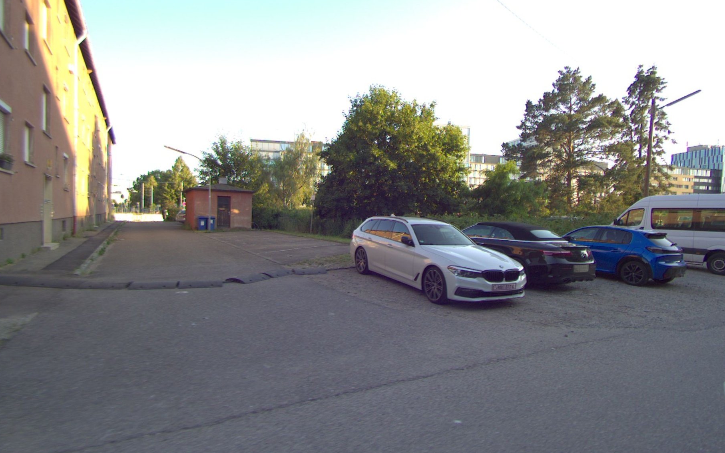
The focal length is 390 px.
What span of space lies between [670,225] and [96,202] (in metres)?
37.3

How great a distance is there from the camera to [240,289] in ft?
24.4

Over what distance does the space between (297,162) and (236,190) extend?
19.5 m

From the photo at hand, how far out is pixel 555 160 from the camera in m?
45.4

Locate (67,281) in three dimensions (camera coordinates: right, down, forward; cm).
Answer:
(-553, 100, 737)

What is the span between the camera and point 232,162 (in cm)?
3619

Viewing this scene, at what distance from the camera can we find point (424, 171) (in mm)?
26074

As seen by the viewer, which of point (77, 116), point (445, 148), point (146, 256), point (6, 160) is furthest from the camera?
point (445, 148)

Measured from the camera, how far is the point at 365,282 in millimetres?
8571

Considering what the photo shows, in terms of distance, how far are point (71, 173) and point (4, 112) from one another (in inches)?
415

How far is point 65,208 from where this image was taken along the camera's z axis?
1701 cm

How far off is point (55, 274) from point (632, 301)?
11755 mm

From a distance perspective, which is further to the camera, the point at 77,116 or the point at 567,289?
the point at 77,116

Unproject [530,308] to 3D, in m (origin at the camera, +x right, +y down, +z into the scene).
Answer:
(2.99, 1.40, 7.01)

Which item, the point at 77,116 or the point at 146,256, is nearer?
the point at 146,256

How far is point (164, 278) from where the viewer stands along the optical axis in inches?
326

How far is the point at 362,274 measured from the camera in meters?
9.55

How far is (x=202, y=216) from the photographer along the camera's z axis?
92.4 feet

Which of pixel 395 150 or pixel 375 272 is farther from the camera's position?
pixel 395 150

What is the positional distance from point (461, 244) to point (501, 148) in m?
39.0

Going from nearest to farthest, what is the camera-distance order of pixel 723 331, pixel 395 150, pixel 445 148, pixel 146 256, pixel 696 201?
pixel 723 331 → pixel 146 256 → pixel 696 201 → pixel 395 150 → pixel 445 148

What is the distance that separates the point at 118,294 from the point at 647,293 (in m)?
10.7

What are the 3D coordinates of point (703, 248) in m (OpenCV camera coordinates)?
(11.76, 0.71, 13.59)
